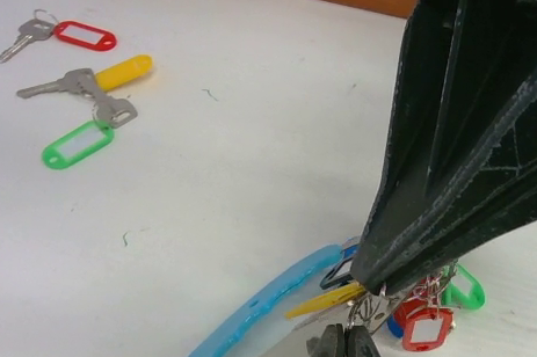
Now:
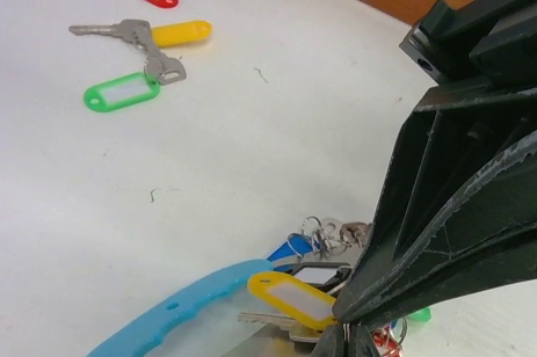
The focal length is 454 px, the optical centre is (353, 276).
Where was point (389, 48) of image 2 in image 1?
[334, 35]
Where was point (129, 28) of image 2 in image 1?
[73, 79]
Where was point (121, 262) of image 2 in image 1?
[106, 312]
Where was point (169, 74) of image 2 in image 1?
[121, 116]
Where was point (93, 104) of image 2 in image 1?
[52, 163]
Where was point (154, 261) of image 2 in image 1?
[138, 303]
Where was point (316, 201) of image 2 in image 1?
[286, 208]
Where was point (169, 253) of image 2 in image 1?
[151, 292]
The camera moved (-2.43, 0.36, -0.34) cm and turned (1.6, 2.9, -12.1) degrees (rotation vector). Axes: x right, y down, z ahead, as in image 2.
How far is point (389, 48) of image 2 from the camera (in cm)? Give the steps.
Match in image 1: (334, 35)
Lens distortion: small
Corrected for the turn = (334, 35) rotated by (-1.6, -2.9, 12.1) degrees = (361, 50)
Parallax in x = 361 - 389 = -28 px
Pixels from centre = 361 - 353 = 8 px
Depth = (focal length * move right - pixels from centre * move ahead) / parallax = (454 * (-2.43) - 8 * (-0.34)) / (-28) = (-1103.22 - (-2.72)) / (-28) = -1100.5 / (-28) = 39.3 cm
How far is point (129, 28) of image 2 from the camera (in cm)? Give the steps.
Match in image 1: (73, 79)
Lens distortion: small
Corrected for the turn = (73, 79) rotated by (-1.6, -2.9, 12.1) degrees = (92, 31)
Parallax in x = 92 - 129 = -37 px
Pixels from centre = 92 - 353 = -261 px
Depth = (focal length * move right - pixels from centre * move ahead) / parallax = (454 * (-2.43) - (-261) * (-0.34)) / (-37) = (-1103.22 - 88.74) / (-37) = -1191.96 / (-37) = 32.2 cm
